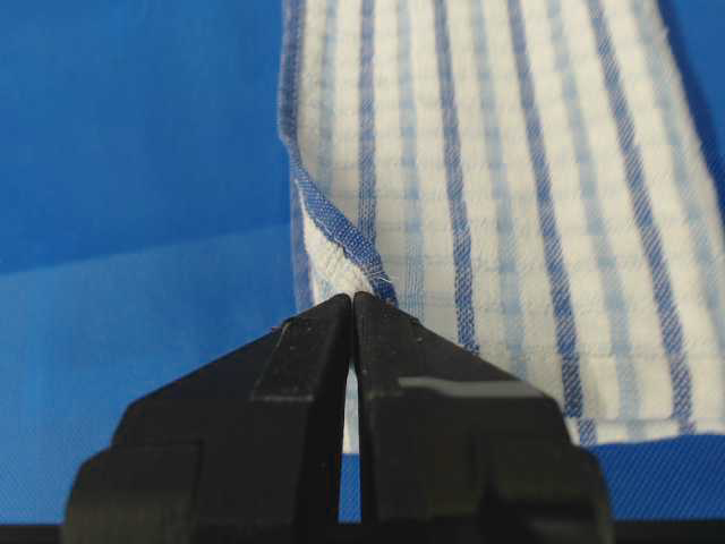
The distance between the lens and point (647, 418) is 0.20 m.
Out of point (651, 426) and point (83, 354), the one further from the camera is point (83, 354).
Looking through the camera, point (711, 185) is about 0.22 m away.
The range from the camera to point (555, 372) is 0.20 m.
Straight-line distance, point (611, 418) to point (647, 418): 0.01 m.
